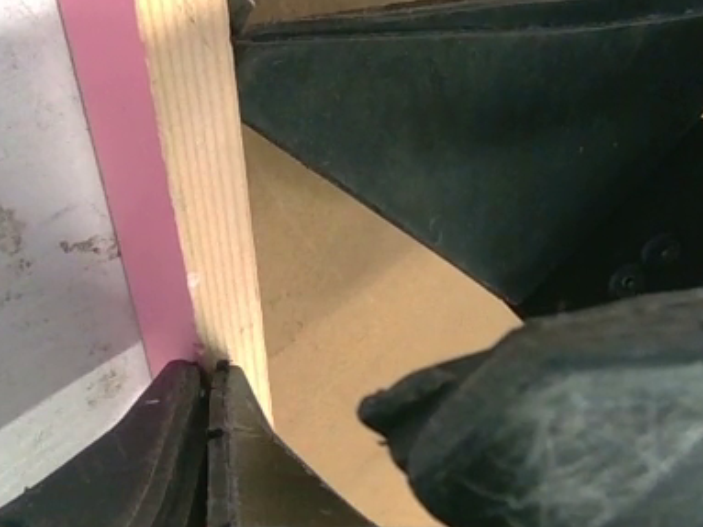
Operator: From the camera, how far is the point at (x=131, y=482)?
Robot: 0.084 meters
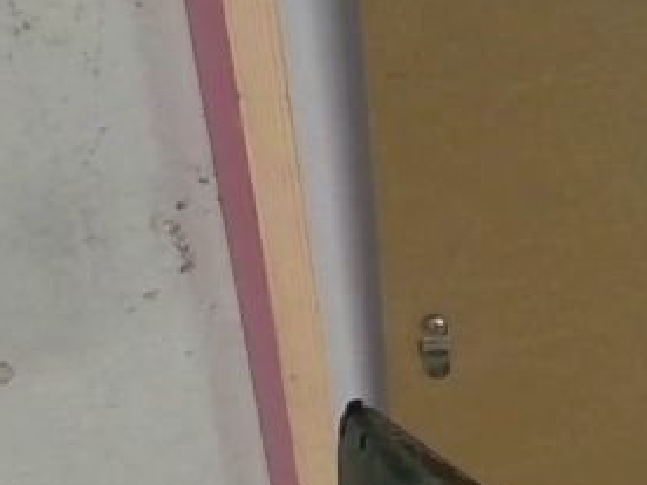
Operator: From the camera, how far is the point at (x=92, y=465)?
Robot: 0.297 meters
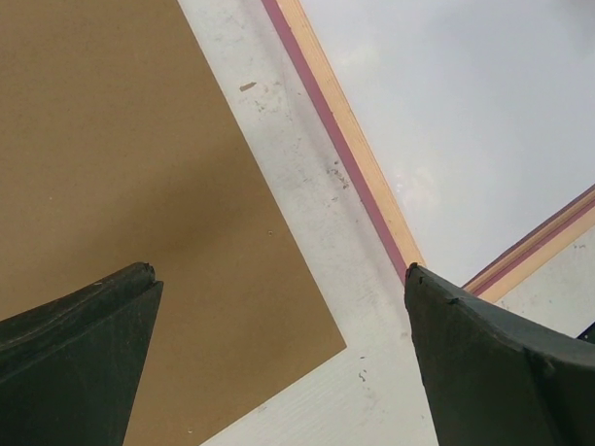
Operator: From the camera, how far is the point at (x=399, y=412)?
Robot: 0.350 meters
